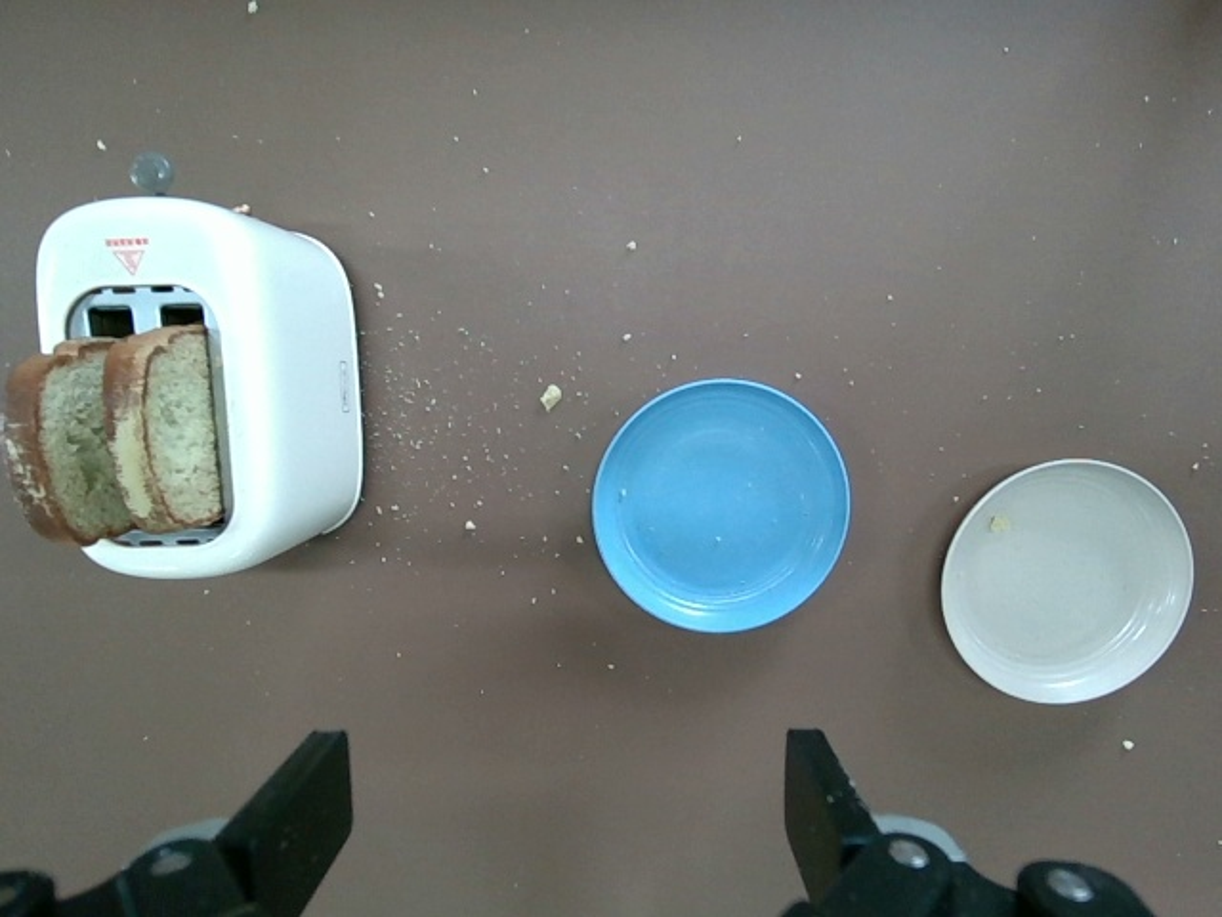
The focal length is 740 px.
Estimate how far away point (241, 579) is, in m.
0.60
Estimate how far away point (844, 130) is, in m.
0.55
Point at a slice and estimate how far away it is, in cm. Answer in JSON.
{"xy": [58, 457], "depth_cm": 36.6}
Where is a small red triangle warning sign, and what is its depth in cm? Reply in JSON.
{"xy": [128, 256], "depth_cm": 41.0}
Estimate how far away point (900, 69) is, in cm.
54.4
